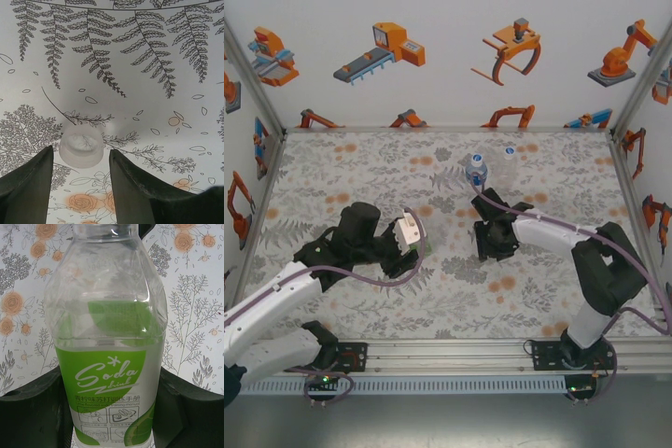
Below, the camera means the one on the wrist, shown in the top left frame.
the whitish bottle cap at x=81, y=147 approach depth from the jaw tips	0.4 in
